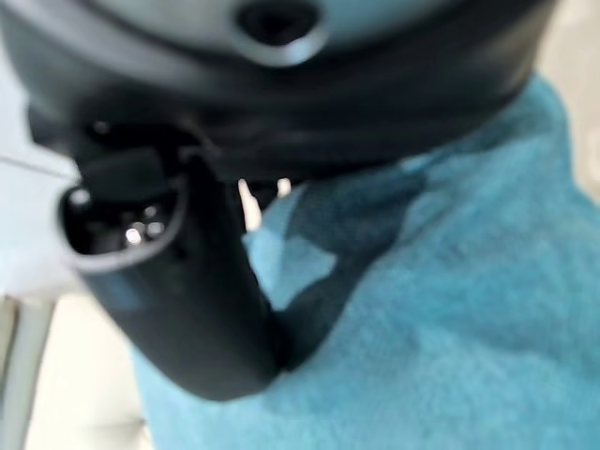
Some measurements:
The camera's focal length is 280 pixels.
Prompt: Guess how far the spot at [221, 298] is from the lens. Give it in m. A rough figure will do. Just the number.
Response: 0.07

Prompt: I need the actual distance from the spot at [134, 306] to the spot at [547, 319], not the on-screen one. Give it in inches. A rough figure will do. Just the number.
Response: 4

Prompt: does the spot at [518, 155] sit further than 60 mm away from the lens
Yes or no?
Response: Yes

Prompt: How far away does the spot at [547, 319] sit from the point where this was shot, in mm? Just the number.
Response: 78

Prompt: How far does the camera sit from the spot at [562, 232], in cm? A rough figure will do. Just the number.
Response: 8

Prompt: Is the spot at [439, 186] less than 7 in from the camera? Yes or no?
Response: Yes

